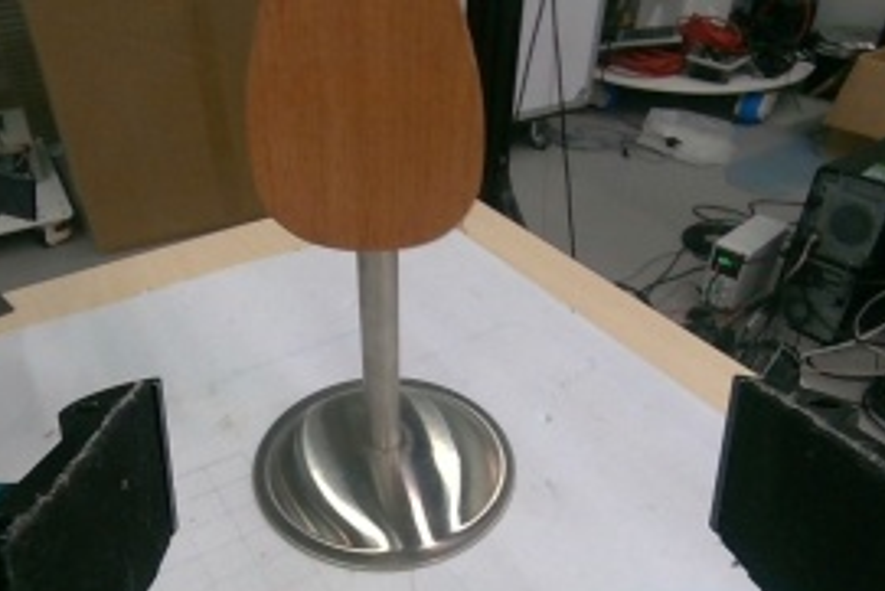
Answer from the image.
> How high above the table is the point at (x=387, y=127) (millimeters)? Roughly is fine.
Approx. 217 mm
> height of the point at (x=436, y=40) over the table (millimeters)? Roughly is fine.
Approx. 242 mm
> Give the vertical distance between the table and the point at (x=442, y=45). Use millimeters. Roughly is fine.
Approx. 240 mm
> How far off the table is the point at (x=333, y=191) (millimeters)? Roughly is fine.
Approx. 195 mm
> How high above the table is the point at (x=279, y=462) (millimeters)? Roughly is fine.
Approx. 0 mm
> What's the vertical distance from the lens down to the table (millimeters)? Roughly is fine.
Approx. 296 mm
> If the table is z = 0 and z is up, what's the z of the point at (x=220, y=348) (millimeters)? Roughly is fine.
Approx. 0 mm
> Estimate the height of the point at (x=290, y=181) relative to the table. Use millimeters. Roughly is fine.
Approx. 199 mm
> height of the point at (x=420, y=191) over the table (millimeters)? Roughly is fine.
Approx. 195 mm
